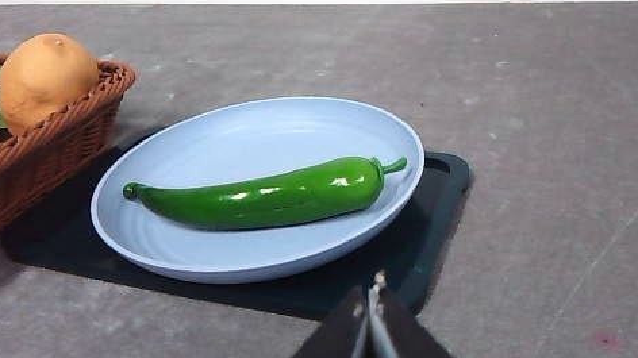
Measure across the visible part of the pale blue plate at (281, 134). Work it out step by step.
Actual span ~ 18.8 cm
Edge pixels: (97, 231), (421, 150)
Span in the image = sqrt((421 - 97)**2 + (231 - 150)**2) = 334 px
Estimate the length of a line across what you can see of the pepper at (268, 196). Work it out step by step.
Actual span ~ 13.7 cm
Edge pixels: (152, 210), (383, 183)
Span in the image = sqrt((383 - 152)**2 + (210 - 183)**2) = 233 px
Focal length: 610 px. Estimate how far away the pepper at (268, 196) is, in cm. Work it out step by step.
Distance = focal length * actual span / span in the image = 610 * 13.7 / 233 = 35.9 cm
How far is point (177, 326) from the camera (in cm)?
30.7
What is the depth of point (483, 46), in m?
0.60
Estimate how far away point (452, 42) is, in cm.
61.8
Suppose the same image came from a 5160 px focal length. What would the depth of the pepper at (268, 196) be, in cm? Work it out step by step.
Distance = focal length * actual span / span in the image = 5160 * 13.7 / 233 = 303.4 cm
